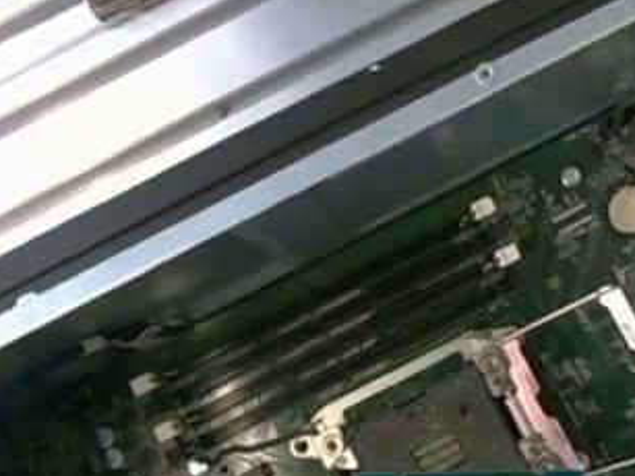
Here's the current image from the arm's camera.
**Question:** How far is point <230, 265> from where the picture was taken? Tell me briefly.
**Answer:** Roughly 0.296 meters.

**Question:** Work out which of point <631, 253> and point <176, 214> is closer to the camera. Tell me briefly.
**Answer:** Point <176, 214>, by the look of it.

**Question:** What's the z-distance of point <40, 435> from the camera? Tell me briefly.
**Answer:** Maybe 0.343 meters.

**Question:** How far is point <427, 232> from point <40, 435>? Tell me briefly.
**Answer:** approx 0.177 meters

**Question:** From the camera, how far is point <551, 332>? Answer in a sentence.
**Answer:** That's 0.318 meters.

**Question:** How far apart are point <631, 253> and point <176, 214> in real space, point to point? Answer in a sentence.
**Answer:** That's roughly 0.202 meters.

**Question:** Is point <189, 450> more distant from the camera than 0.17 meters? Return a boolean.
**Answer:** True

